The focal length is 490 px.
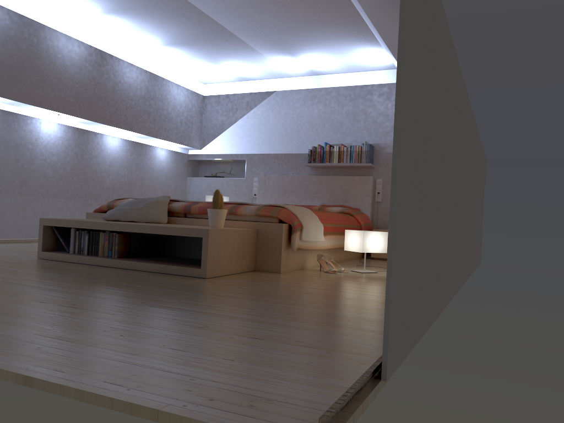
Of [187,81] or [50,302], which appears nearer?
[50,302]

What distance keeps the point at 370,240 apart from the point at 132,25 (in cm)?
351

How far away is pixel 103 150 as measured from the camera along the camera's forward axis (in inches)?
235

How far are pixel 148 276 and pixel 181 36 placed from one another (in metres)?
3.47

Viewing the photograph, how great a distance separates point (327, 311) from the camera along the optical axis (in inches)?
84.0

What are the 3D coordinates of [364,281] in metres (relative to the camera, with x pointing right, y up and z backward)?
(0.56, -0.47, -3.32)

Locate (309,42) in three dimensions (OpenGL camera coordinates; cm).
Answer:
(31, 189, -548)

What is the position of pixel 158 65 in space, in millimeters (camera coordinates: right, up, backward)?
(-1636, 1936, -6492)

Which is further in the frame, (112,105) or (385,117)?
(385,117)

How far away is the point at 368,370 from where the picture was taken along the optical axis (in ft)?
3.77

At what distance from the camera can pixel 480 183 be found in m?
4.84

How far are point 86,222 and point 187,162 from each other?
418cm

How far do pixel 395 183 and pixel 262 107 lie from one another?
601 centimetres

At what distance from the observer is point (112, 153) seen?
20.0 feet

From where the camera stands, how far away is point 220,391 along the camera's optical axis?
1094mm

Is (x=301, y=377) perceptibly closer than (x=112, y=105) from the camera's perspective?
Yes

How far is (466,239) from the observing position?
3.47 meters

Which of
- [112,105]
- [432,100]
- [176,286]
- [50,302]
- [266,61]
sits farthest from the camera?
[266,61]

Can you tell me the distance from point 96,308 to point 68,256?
176 cm

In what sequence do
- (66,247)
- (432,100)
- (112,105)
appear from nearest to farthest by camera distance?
(432,100) < (66,247) < (112,105)

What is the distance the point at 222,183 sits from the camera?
7.28m

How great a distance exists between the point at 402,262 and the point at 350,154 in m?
5.02

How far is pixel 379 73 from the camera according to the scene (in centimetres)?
634
